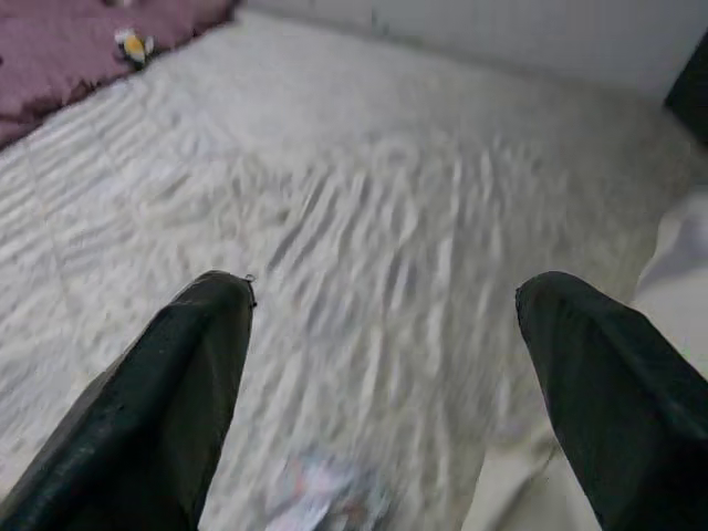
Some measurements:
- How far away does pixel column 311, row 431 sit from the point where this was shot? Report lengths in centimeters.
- The depth is 38.5 cm.
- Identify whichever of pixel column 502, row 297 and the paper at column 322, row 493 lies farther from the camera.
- Pixel column 502, row 297.
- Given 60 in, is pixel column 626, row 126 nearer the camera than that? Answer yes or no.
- yes
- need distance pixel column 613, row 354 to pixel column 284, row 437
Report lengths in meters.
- It comes to 0.351 m.
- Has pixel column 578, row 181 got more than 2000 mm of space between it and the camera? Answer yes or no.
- no
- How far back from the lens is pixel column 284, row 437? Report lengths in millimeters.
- About 378 mm.
